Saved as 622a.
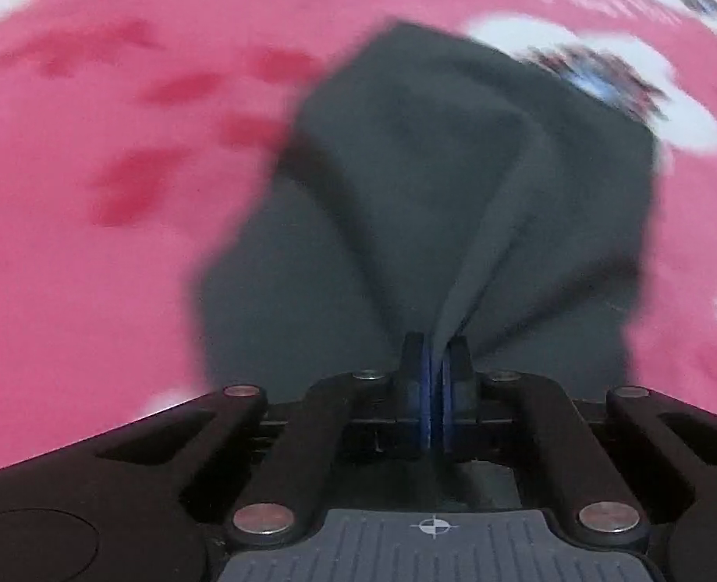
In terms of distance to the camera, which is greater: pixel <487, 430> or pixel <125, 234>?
Pixel <125, 234>

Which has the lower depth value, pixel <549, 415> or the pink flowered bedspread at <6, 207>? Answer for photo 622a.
Pixel <549, 415>

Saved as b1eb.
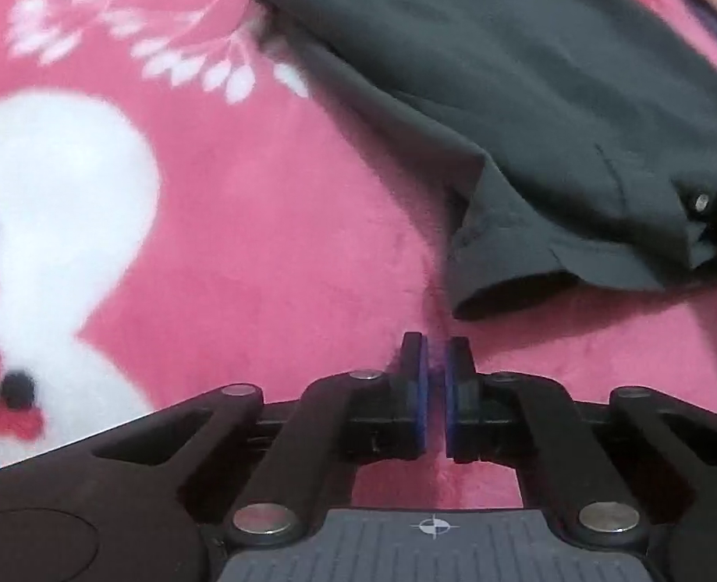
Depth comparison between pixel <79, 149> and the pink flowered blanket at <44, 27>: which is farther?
The pink flowered blanket at <44, 27>

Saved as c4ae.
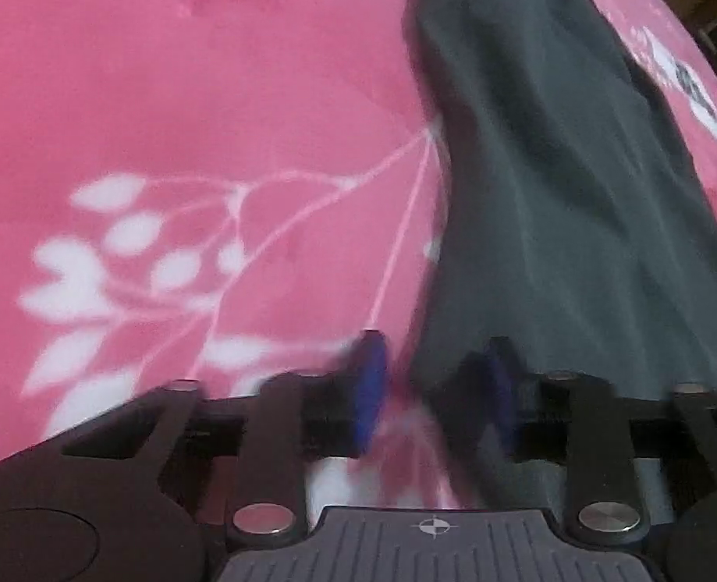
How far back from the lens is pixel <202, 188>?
About 14.9 centimetres

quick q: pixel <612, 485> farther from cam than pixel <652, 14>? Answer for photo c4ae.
No

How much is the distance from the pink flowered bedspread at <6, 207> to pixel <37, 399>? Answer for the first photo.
About 11.8 centimetres

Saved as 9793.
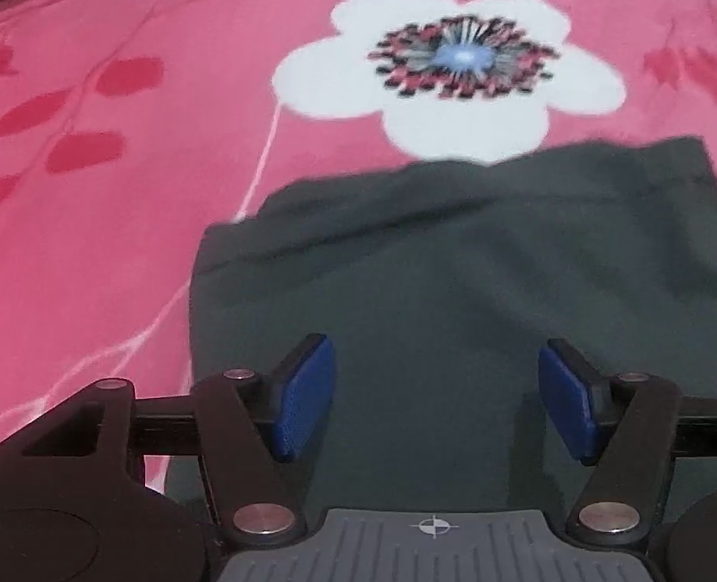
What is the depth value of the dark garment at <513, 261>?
About 18.9 centimetres

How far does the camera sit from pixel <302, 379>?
About 11.3 centimetres

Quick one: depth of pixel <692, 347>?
About 18.2 centimetres

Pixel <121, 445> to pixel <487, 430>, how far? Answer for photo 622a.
About 5.7 centimetres

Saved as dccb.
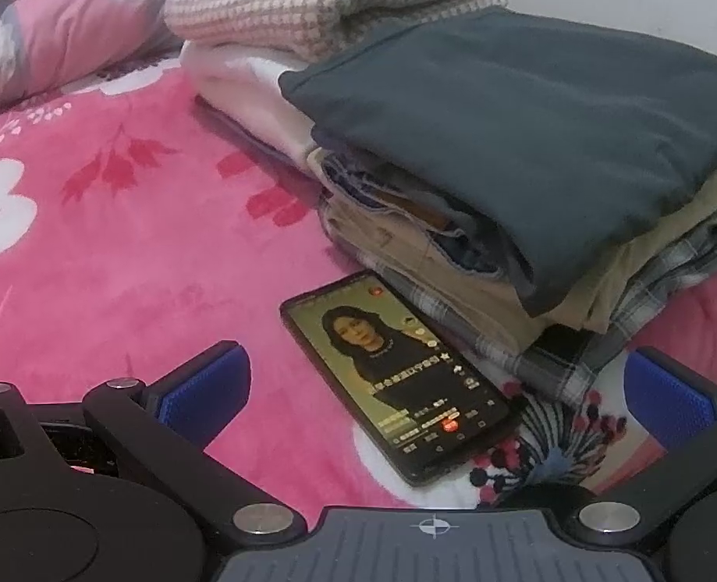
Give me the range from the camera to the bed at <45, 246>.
About 42.1 centimetres

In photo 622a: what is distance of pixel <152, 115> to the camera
About 32.1 centimetres

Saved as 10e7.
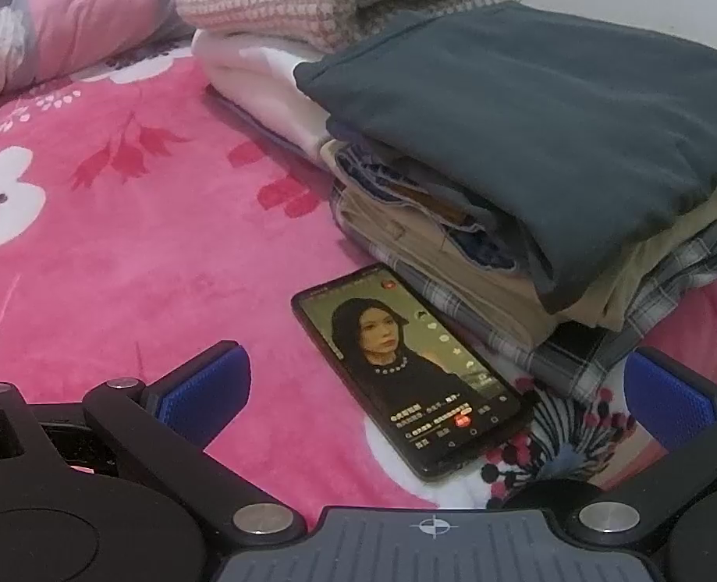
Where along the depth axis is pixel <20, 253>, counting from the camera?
About 40.2 centimetres

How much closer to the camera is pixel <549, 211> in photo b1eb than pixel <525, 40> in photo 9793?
20.1 centimetres

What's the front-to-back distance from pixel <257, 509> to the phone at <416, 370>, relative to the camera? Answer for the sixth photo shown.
About 23.0 centimetres

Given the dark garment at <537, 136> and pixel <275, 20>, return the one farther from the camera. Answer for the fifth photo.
Pixel <275, 20>

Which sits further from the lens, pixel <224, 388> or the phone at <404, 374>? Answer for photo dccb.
The phone at <404, 374>

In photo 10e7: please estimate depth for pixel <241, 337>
About 32.9 centimetres

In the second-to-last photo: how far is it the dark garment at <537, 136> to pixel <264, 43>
About 23.8 centimetres

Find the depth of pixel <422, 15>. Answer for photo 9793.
About 41.3 centimetres

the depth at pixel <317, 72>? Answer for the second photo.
About 22.6 centimetres

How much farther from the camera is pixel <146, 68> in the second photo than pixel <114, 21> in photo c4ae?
4.4 centimetres

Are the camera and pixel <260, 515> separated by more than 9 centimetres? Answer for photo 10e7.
No

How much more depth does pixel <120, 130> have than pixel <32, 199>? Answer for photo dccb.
About 9.7 centimetres

